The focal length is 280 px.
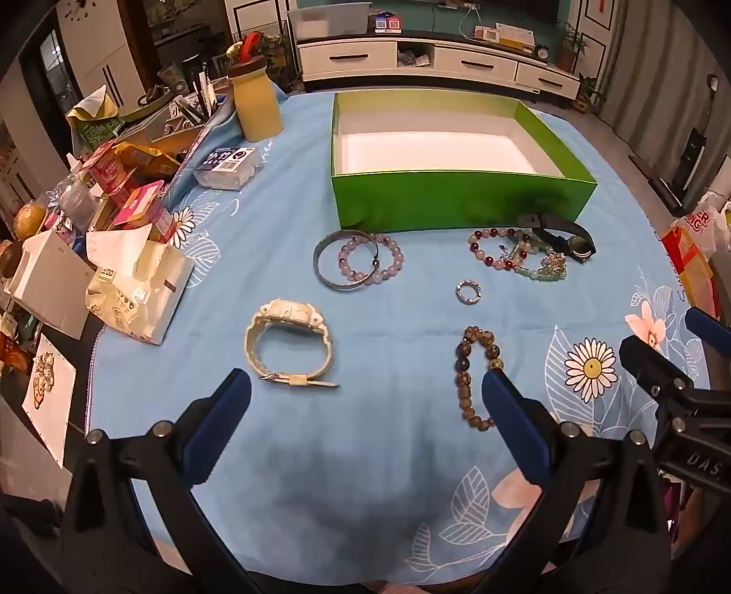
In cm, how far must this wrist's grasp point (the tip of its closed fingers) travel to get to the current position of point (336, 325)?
9.4

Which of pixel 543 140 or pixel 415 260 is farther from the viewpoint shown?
pixel 543 140

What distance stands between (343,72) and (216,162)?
160.6 cm

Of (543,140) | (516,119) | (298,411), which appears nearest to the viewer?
(298,411)

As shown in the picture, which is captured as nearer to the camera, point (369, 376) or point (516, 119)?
point (369, 376)

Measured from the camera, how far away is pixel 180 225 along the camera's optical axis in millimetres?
296

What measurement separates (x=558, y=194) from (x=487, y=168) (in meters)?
0.120

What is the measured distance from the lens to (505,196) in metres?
0.227

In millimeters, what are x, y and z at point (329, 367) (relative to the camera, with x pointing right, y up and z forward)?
(-26, -57, 200)

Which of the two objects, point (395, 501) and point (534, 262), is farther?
point (534, 262)

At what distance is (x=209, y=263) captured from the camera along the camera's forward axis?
25.8 centimetres

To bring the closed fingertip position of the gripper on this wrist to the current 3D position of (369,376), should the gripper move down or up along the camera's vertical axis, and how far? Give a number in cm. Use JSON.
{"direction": "down", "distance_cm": 2.9}

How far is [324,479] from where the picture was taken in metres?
0.161

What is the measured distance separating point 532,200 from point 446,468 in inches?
9.76

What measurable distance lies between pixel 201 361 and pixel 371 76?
190.6cm

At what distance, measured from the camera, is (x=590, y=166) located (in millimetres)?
342

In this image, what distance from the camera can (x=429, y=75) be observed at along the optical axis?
139.2cm

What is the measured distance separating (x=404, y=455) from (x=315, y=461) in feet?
0.205

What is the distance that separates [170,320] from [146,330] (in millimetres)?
28

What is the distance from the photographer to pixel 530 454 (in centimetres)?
6.3

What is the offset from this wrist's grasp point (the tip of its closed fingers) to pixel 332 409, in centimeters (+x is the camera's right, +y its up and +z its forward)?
(-2.3, -5.1, 5.7)

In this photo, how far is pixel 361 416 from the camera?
0.184 metres

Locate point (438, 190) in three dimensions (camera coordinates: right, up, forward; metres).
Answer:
(0.062, 0.084, 0.222)

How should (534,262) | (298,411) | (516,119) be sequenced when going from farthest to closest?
(516,119)
(534,262)
(298,411)

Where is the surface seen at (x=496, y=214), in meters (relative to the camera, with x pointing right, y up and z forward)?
(0.130, 0.074, 0.249)

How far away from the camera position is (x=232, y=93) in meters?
0.325

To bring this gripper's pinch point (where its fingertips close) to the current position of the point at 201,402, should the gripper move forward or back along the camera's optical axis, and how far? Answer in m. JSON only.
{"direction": "back", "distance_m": 0.053}
